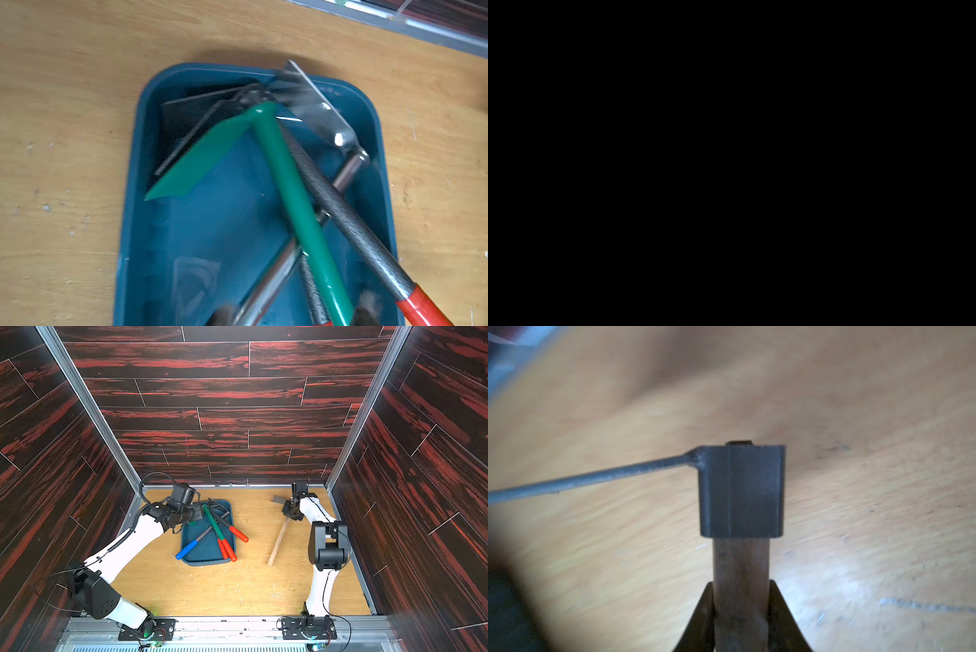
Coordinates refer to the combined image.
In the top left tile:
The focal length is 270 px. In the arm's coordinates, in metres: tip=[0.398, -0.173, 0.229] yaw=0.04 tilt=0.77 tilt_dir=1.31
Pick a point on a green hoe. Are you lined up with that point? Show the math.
Green hoe: at (290, 191)
Going straight down, the gripper lands at: (229, 269)
Offset right in the image ≈ 0.042 m
Offset up in the image ≈ 0.066 m
Image right, in the arm's axes = (cos(yaw), sin(yaw)) = (cos(0.04), sin(0.04)) = (0.999, 0.040)
Image up, in the arm's axes = (-sin(yaw), cos(yaw)) = (-0.040, 0.999)
Move = offset right × image right + offset up × image up = 0.042 × (0.999, 0.040) + 0.066 × (-0.040, 0.999) = (0.039, 0.068) m
Target = tip + move = (0.398, -0.173) + (0.039, 0.068) = (0.437, -0.105) m
Length of the move = √(0.039² + 0.068²) = 0.078 m
Lined up (within 0.02 m)? 0.078 ≥ 0.02, so no
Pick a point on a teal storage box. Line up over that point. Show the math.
Teal storage box: at (182, 242)
Going straight down, the gripper lands at: (229, 269)
Offset right in the image ≈ -0.051 m
Offset up in the image ≈ 0.026 m
Image right, in the arm's axes = (cos(yaw), sin(yaw)) = (cos(0.04), sin(0.04)) = (0.999, 0.040)
Image up, in the arm's axes = (-sin(yaw), cos(yaw)) = (-0.040, 0.999)
Move = offset right × image right + offset up × image up = -0.051 × (0.999, 0.040) + 0.026 × (-0.040, 0.999) = (-0.052, 0.024) m
Target = tip + move = (0.398, -0.173) + (-0.052, 0.024) = (0.346, -0.149) m
Length of the move = √((-0.052)² + 0.024²) = 0.057 m
Already lined up (within 0.02 m)? 0.057 ≥ 0.02, so no
